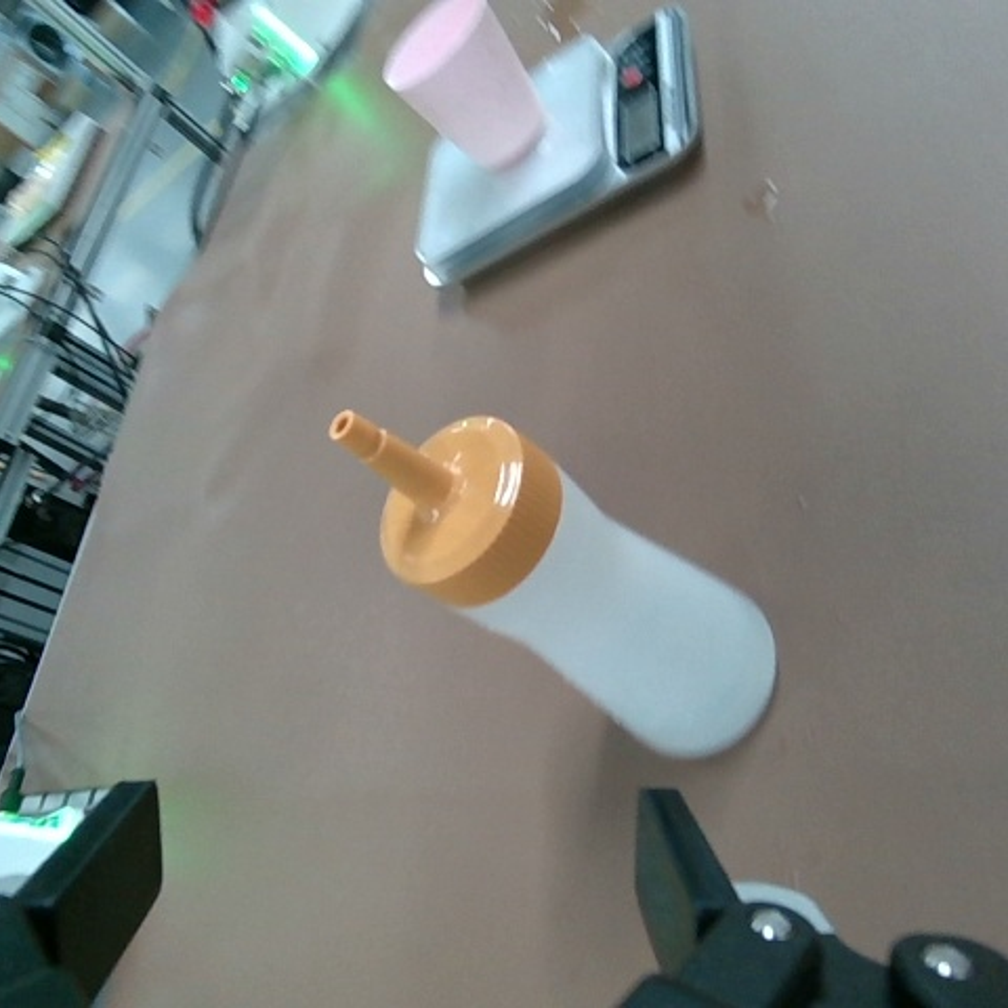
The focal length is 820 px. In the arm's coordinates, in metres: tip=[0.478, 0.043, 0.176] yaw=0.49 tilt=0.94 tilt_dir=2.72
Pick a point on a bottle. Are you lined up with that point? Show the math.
Bottle: pixel (488, 530)
Spot straight below the gripper: (757, 888)
Gap right in the image ≈ 0.010 m (as if seen from straight overhead; perspective puts the point's pixel left of the landing spot)
Gap up in the image ≈ 0.070 m
Image right, in the arm's axes = (cos(yaw), sin(yaw)) = (cos(0.49), sin(0.49)) = (0.882, 0.471)
Image up, in the arm's axes = (-sin(yaw), cos(yaw)) = (-0.471, 0.882)
Move = gap right × image right + gap up × image up = 0.010 × (0.882, 0.471) + 0.070 × (-0.471, 0.882) = (-0.024, 0.066) m
Target = tip + move = (0.478, 0.043) + (-0.024, 0.066) = (0.454, 0.109) m
Length of the move = √((-0.024)² + 0.066²) = 0.070 m
Lined up (within 0.02 m)? 0.070 ≥ 0.02, so no
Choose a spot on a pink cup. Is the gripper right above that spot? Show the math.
Pink cup: pixel (456, 68)
Spot straight below the gripper: (757, 888)
Gap right in the image ≈ -0.041 m
Gap up in the image ≈ 0.430 m
Image right, in the arm's axes = (cos(yaw), sin(yaw)) = (cos(0.49), sin(0.49)) = (0.882, 0.471)
Image up, in the arm's axes = (-sin(yaw), cos(yaw)) = (-0.471, 0.882)
Move = gap right × image right + gap up × image up = -0.041 × (0.882, 0.471) + 0.430 × (-0.471, 0.882) = (-0.239, 0.360) m
Target = tip + move = (0.478, 0.043) + (-0.239, 0.360) = (0.239, 0.403) m
Length of the move = √((-0.239)² + 0.360²) = 0.432 m
Lined up (within 0.02 m)? 0.432 ≥ 0.02, so no
